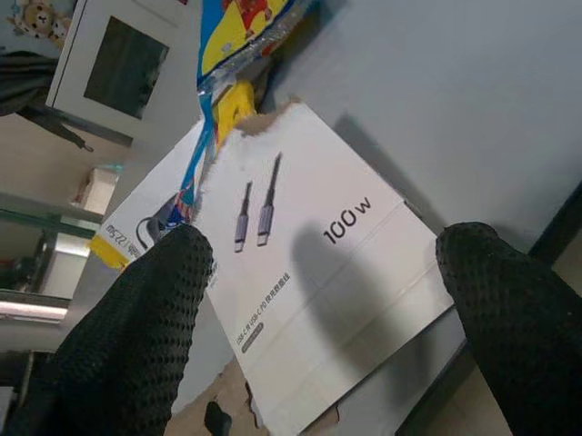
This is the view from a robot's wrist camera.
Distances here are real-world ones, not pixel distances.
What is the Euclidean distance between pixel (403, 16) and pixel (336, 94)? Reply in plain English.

Around 46 mm.

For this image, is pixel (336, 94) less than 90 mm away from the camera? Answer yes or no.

No.

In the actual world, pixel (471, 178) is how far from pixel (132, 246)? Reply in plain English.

It's about 296 mm.

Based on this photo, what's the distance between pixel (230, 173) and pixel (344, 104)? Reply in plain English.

Somewhere around 66 mm.

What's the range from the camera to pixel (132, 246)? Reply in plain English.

I'd estimate 330 mm.

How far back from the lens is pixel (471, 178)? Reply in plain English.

That's 115 mm.

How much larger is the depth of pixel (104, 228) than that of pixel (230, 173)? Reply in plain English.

My estimate is 144 mm.

